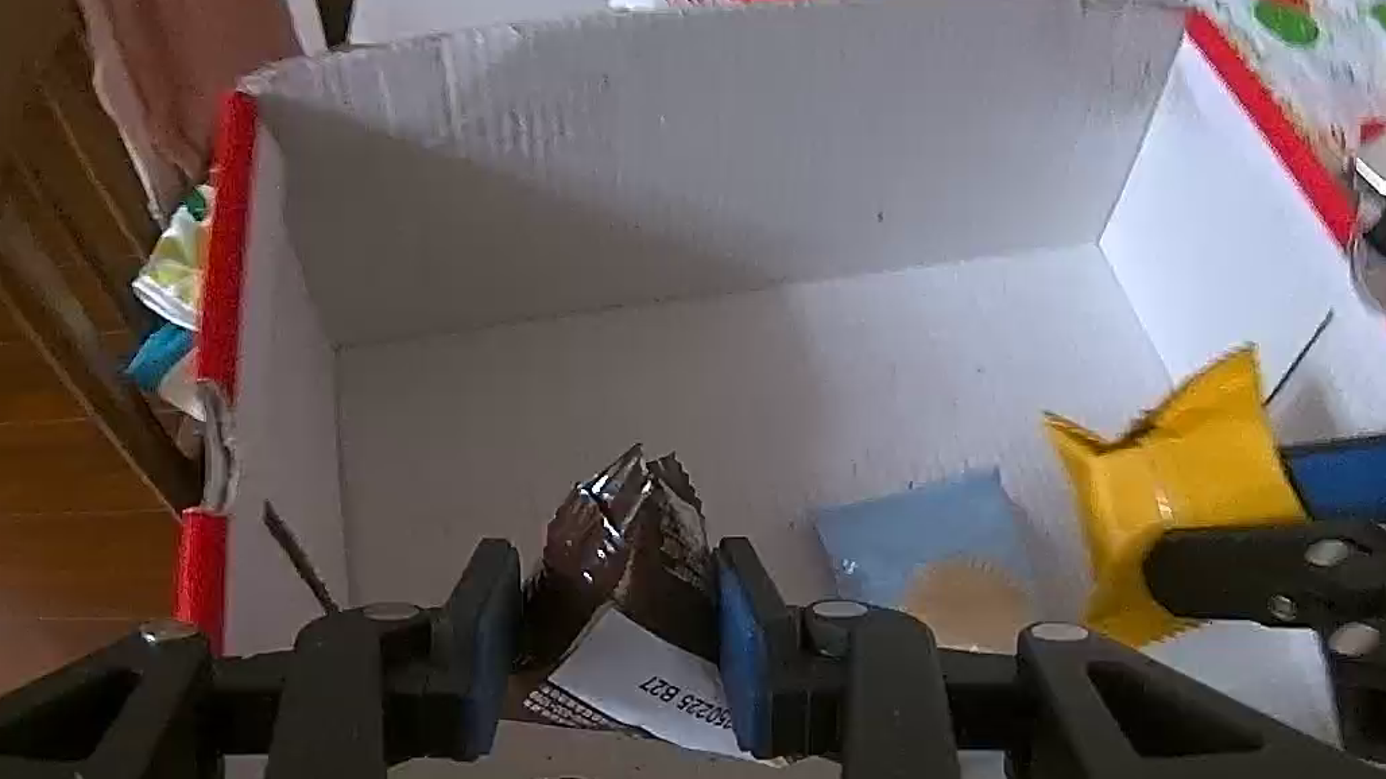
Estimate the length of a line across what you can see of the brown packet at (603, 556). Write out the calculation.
Actual size ≈ 2.4 cm
Edges: (540, 561), (708, 549)
Size in the image = √((708 - 540)² + (561 - 549)²) = 168 px
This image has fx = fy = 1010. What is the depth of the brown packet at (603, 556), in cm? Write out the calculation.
Depth = focal length × actual size / size in the image = 1010 × 2.4 / 168 = 14.4 cm
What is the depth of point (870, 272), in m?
0.336
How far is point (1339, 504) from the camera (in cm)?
16.1
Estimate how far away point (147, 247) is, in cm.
63.0
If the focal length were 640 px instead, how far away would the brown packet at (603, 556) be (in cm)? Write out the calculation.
Depth = focal length × actual size / size in the image = 640 × 2.4 / 168 = 9.1 cm
